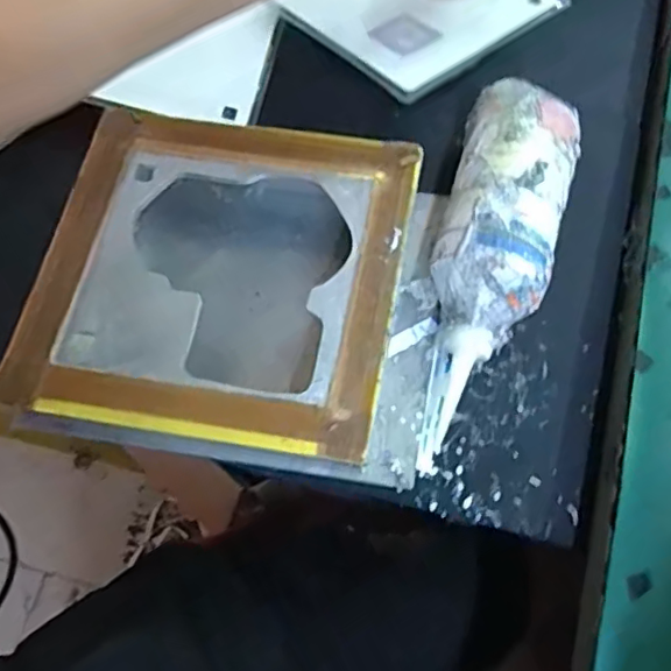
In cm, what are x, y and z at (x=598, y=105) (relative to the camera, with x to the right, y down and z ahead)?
(19.3, -16.9, 46.6)

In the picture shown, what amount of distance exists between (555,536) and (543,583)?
0.899 ft

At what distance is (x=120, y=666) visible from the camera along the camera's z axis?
44.4cm

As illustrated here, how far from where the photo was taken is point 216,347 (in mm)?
448

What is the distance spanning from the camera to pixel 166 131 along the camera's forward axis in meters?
0.434

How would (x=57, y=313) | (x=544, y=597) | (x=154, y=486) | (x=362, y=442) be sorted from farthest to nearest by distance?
(x=154, y=486) > (x=544, y=597) > (x=57, y=313) > (x=362, y=442)

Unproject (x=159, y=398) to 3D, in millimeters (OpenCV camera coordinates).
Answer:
(-96, 34, 376)

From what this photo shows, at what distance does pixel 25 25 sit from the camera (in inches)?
11.55

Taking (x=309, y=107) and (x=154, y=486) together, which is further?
(x=154, y=486)

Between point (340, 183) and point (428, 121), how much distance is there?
122mm

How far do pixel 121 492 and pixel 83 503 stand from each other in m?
0.064

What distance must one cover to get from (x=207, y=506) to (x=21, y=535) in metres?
0.299

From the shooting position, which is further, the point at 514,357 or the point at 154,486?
the point at 154,486

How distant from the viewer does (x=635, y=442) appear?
374 mm

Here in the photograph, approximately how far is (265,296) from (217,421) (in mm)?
113

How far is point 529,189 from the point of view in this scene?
0.382 meters

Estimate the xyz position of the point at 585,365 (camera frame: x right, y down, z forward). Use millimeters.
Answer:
(162, 19, 418)

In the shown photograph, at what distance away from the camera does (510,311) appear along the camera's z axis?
38.3 centimetres

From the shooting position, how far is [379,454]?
0.407 meters

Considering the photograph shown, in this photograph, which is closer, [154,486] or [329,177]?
[329,177]

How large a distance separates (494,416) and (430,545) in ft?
0.719

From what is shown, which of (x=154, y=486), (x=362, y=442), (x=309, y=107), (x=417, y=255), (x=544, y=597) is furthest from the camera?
(x=154, y=486)

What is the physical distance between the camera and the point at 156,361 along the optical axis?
15.11 inches
